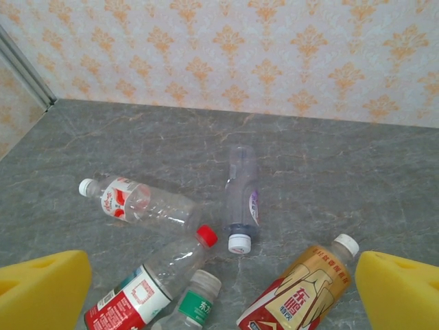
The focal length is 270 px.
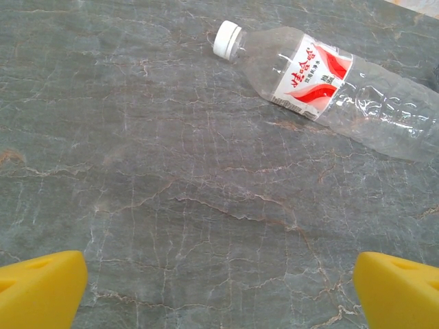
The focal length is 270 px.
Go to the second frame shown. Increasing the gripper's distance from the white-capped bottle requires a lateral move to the left.
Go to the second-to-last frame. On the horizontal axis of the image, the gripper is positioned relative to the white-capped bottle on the right.
